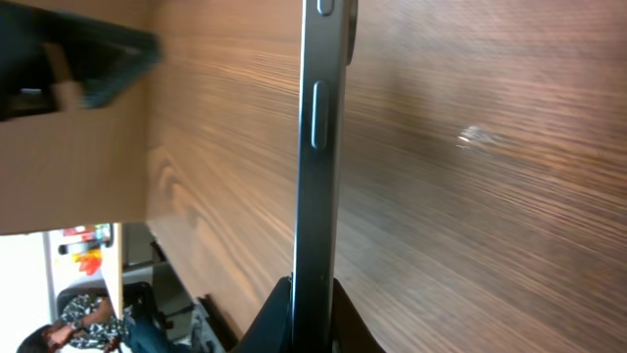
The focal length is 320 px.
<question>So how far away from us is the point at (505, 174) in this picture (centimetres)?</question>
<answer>about 17.6 centimetres</answer>
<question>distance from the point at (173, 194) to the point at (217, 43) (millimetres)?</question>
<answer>about 320 millimetres</answer>
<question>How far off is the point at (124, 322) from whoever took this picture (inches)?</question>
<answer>about 81.2 inches</answer>
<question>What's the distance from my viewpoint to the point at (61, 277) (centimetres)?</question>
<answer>about 211.2 centimetres</answer>
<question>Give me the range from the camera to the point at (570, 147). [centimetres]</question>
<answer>about 15.3 centimetres</answer>
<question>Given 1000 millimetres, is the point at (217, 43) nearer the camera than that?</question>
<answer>yes</answer>
